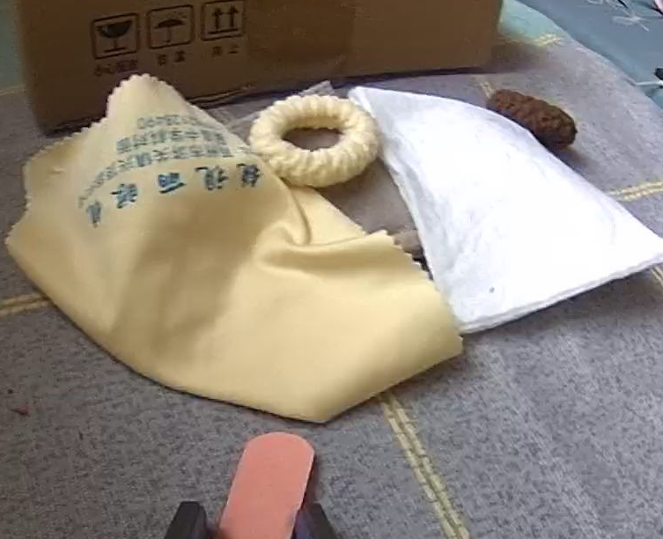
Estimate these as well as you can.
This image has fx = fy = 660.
> What's the depth to the spot at pixel (290, 441)? Tell me briefly.
17.2 cm from the camera.
> From where the camera stands, is the spot at pixel (230, 445) or the spot at pixel (631, 73) closer? Answer in a sentence.
The spot at pixel (230, 445) is the nearer one.
> Which has the lower depth value, the spot at pixel (253, 271) or the spot at pixel (588, 57)? Answer in a sentence.
It's the spot at pixel (253, 271).
> depth from camera for the spot at pixel (343, 284)
Tell me briefly.
Roughly 20.5 cm from the viewpoint.
> Camera-to-spot at pixel (113, 173) range? Answer in a sentence.
It's about 19.5 cm away.
> Between the spot at pixel (230, 445) and the spot at pixel (631, 73), how far is it? Tell me briefly.
approx 79.7 cm
> How far does the spot at pixel (588, 57) sit from the spot at pixel (290, 441)? Tell me briefly.
Around 36.9 cm, point to point.
